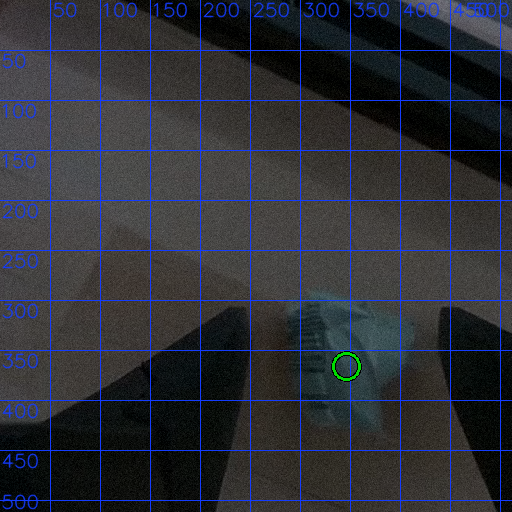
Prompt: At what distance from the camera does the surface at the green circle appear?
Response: 3.2 in

